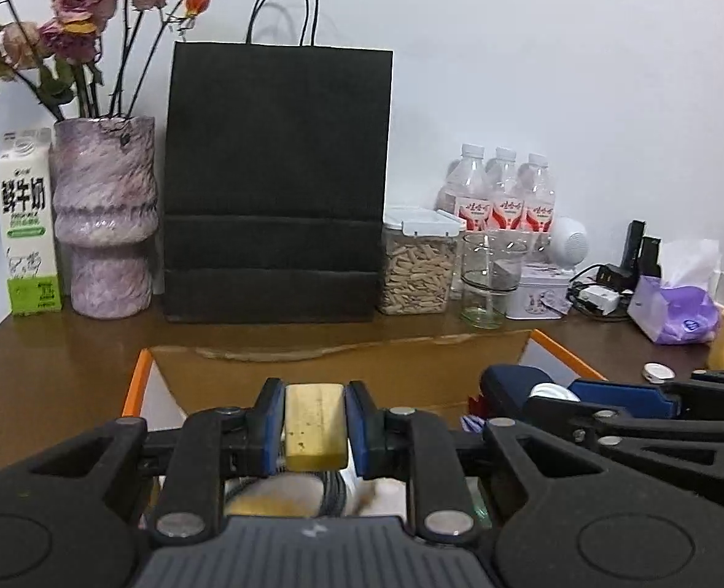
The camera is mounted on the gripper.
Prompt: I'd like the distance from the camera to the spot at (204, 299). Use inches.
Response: About 20.2 inches from the camera.

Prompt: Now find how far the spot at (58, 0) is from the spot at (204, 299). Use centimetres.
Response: roughly 36.8 centimetres

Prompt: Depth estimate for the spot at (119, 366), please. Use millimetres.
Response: Depth: 404 millimetres.

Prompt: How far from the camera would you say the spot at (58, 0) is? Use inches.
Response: Depth: 11.0 inches.

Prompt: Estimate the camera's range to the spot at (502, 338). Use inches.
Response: I'd say 15.3 inches.

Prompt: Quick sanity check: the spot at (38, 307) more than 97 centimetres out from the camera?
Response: No

